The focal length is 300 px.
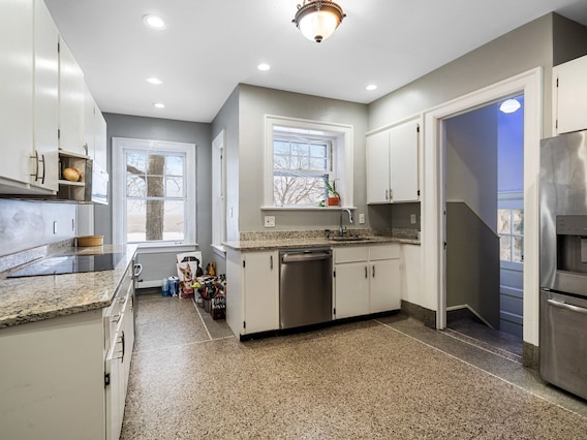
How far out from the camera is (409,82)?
11.7 ft

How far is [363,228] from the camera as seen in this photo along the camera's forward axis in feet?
13.7

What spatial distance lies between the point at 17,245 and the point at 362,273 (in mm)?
3063

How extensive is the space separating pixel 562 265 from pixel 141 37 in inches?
144

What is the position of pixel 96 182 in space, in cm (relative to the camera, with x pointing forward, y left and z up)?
(225, 149, 28)

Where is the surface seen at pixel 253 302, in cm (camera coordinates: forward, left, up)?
(294, 39, -80)

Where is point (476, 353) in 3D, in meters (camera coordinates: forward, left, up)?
(2.73, -1.60, -1.17)

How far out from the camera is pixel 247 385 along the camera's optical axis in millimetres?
2172

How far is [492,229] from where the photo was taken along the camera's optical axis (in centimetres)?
392

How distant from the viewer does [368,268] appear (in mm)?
3516

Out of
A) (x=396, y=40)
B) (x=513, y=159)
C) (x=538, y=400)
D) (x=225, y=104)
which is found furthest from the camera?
(x=513, y=159)

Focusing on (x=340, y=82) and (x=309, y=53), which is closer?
(x=309, y=53)

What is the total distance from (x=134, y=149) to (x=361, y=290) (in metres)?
3.86

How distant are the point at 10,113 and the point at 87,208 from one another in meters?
3.14

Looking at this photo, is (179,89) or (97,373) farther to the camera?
(179,89)

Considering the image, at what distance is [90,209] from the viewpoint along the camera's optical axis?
3960mm

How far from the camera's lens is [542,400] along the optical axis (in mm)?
2049

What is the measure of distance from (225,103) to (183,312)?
2.76 m

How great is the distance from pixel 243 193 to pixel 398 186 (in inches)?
73.1

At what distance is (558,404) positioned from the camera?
2006 mm

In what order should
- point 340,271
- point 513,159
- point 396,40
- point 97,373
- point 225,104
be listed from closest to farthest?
point 97,373 → point 396,40 → point 340,271 → point 225,104 → point 513,159

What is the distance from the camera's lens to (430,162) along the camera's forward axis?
333cm
